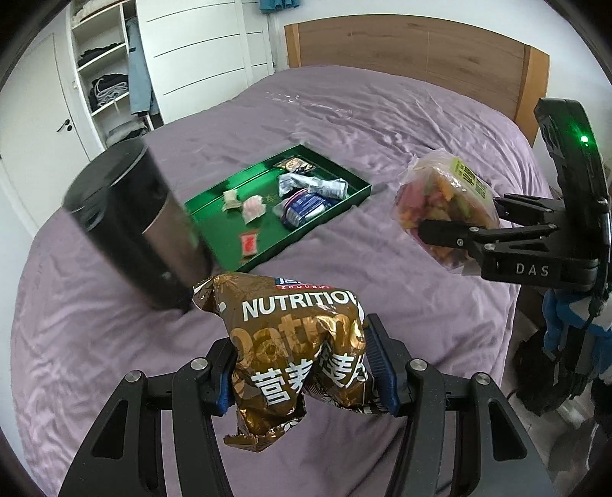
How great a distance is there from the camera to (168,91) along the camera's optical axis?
100.8cm

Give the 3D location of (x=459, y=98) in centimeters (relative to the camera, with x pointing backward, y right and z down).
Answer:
(-50.1, 48.8, -51.2)

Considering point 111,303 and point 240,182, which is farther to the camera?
point 240,182

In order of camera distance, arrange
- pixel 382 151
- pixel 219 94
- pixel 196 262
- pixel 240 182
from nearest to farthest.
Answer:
pixel 196 262
pixel 240 182
pixel 382 151
pixel 219 94

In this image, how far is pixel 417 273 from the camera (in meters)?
0.30

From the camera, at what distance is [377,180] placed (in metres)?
0.44

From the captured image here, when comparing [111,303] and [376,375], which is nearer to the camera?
[376,375]

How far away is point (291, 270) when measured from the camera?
1.054ft

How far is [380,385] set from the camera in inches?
3.06

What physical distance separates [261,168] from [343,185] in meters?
0.20

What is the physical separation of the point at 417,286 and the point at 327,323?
0.847ft

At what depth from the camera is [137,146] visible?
7.46 inches

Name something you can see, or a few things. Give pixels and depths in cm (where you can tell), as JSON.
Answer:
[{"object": "wooden headboard", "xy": [421, 56]}, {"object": "green tray", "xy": [273, 237]}, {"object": "purple bedspread", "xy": [382, 126], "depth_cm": 56.9}, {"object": "brown-gold oatmeal snack bag", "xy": [297, 343], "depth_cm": 6.8}]

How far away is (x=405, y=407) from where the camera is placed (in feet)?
0.20

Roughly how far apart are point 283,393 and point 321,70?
1.22 meters

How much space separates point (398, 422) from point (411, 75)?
1.26m

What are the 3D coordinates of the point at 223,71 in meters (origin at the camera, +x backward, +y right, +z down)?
(-1.161, -0.575, -1.292)

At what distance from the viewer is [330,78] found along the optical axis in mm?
776
